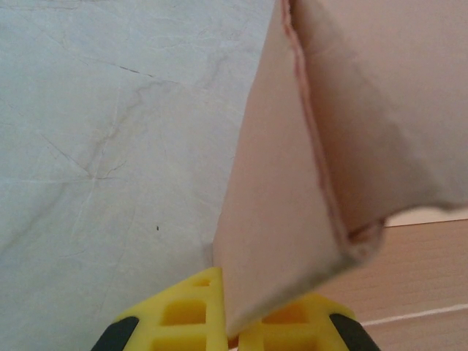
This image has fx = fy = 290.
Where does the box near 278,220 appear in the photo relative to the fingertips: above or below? above
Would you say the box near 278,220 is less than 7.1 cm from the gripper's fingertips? yes
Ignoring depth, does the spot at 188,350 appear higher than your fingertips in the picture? no
